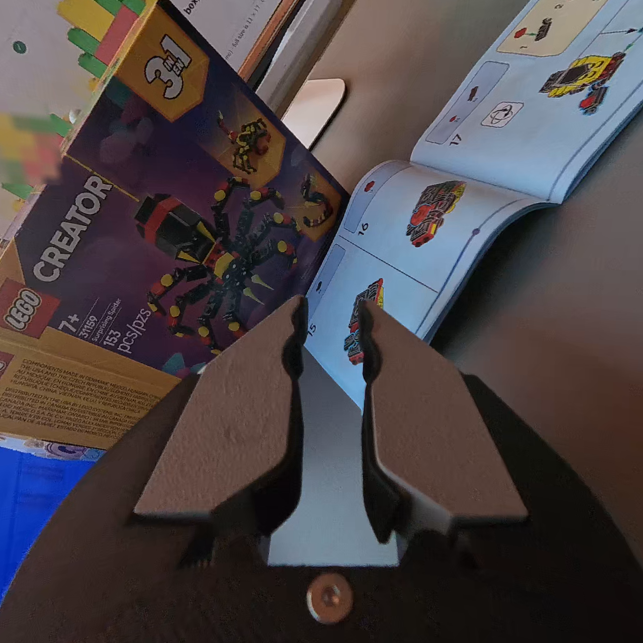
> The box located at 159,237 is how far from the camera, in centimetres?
Somewhere near 18.5 centimetres.
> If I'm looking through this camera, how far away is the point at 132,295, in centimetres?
Somewhere near 18.6 centimetres.
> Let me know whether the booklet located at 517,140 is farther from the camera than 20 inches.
nope
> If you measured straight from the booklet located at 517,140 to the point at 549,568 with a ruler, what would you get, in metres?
I'd say 0.189 metres.
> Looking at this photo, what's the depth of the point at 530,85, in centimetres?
19.5 centimetres from the camera.
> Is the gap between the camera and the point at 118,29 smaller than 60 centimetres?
yep
